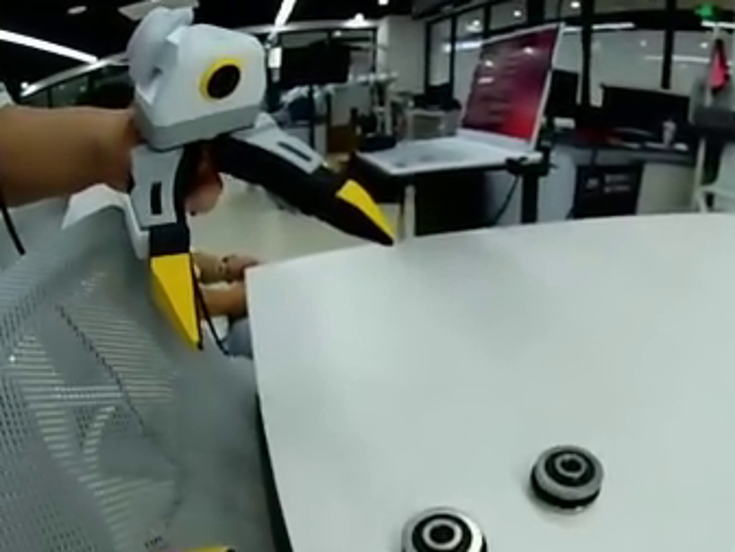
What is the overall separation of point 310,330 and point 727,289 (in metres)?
0.533

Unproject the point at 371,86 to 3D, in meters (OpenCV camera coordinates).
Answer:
(-0.033, -1.618, 3.740)

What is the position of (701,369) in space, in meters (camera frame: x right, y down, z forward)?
(0.295, 0.080, 0.329)

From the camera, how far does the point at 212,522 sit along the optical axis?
9.28 inches

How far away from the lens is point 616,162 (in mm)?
1860

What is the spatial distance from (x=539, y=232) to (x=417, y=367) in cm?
42.7

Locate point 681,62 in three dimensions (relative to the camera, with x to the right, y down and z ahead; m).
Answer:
(2.080, -1.629, 2.475)

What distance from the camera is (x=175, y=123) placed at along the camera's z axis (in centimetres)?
23.7

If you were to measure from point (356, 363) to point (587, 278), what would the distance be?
1.053ft

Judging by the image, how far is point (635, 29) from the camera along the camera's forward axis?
9.262 feet

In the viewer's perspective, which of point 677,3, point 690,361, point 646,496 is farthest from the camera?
point 677,3

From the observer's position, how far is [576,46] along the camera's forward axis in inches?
134.70

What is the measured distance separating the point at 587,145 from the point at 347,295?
5.931ft

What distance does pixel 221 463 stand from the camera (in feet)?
0.918

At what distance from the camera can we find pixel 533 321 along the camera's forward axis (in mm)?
433

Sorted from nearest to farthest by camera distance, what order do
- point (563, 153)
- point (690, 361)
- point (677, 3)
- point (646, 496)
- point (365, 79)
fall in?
point (646, 496)
point (690, 361)
point (563, 153)
point (677, 3)
point (365, 79)

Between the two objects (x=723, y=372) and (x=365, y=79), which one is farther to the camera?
(x=365, y=79)

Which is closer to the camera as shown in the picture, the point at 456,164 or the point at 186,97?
the point at 186,97

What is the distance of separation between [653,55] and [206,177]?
3.633m

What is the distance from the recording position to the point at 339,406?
33.8 cm

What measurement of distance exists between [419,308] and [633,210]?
1953mm

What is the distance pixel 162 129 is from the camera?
0.776 ft

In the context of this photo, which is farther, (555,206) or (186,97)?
(555,206)
